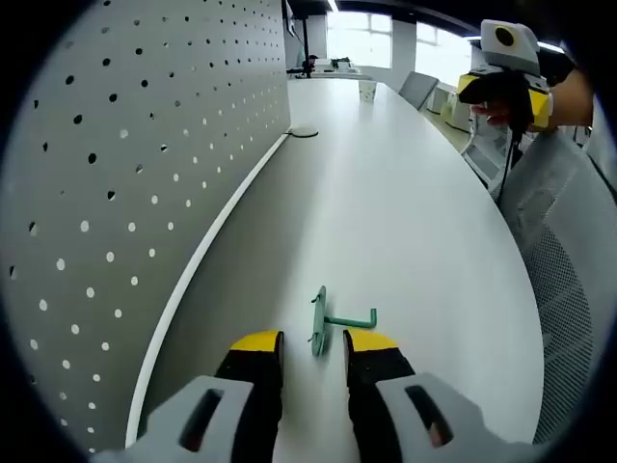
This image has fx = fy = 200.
From the viewpoint of this photo, the white table located at (405,203) is 20.7 centimeters away.
The nearer to the camera, of the spot at pixel (282,143) and the spot at pixel (366,200), is the spot at pixel (366,200).
Weighing the spot at pixel (215,192) against the spot at pixel (320,340) for camera distance, the nearer is the spot at pixel (320,340).
